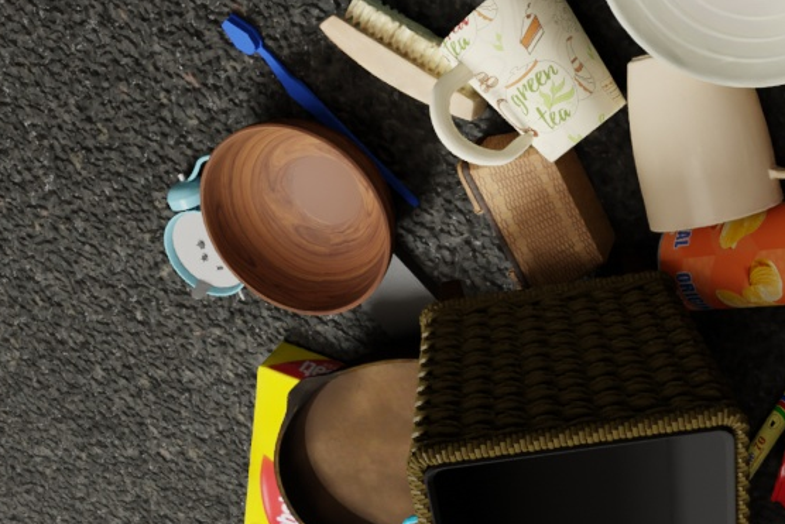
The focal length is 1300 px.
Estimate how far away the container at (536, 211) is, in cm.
86.1
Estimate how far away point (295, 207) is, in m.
0.891
